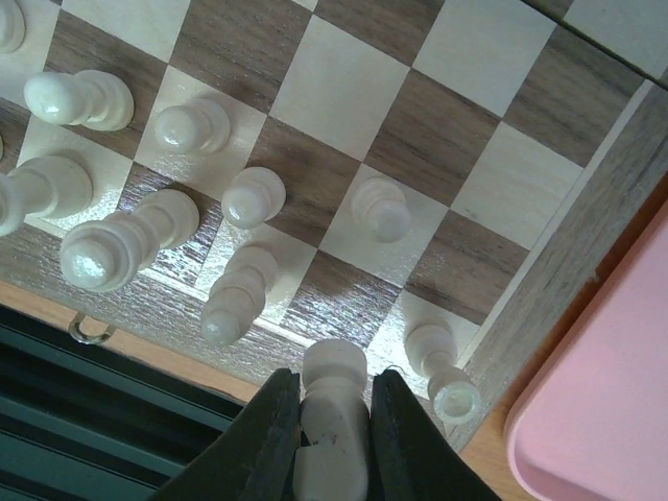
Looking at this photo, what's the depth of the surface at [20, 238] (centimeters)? around 12.7 cm
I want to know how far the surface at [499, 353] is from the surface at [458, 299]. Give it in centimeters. around 2.6 cm
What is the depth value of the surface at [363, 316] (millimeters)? around 136 mm
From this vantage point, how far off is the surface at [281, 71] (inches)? around 4.5 in
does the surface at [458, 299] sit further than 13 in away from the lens no
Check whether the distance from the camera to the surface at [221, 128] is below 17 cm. yes
